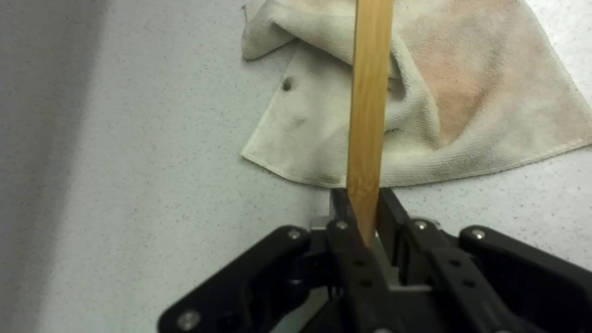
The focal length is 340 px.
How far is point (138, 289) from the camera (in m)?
0.339
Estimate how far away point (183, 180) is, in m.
0.346
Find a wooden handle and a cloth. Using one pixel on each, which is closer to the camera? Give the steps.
Wooden handle: pixel (371, 126), depth ≈ 15.9 cm
Cloth: pixel (488, 110), depth ≈ 24.5 cm
Depths: 15.9 < 24.5
Answer: wooden handle
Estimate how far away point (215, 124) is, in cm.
34.6
